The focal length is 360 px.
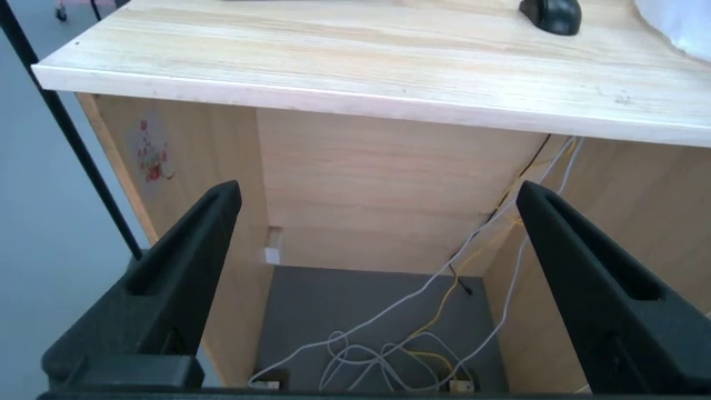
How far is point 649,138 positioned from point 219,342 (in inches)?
26.75

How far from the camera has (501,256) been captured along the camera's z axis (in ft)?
3.89

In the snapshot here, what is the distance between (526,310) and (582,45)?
0.83 metres

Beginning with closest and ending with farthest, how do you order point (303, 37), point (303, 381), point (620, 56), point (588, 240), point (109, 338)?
point (109, 338)
point (588, 240)
point (303, 37)
point (620, 56)
point (303, 381)

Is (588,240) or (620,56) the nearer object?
(588,240)

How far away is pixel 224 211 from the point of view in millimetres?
119

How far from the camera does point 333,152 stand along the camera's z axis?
93.3 centimetres

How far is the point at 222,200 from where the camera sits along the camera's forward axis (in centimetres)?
12.0

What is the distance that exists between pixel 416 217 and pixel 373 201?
0.468ft

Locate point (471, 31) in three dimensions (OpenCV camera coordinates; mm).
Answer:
(120, -179, 386)

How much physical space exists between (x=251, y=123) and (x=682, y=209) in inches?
32.11

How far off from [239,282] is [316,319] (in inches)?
17.20

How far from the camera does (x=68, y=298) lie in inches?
41.75

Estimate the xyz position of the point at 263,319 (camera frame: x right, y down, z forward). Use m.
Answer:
(-0.284, 0.354, 1.153)

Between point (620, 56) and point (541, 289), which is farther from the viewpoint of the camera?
point (541, 289)

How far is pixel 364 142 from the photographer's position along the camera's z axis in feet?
3.00

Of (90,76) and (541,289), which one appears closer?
(90,76)

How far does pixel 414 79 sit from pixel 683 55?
33.5 cm

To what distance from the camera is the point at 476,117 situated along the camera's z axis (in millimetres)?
255

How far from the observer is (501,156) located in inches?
37.13

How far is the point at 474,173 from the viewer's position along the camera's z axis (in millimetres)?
984

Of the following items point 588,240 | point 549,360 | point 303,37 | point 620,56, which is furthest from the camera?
point 549,360

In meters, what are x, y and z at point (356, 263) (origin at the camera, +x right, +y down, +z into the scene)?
(0.001, 0.201, 1.272)
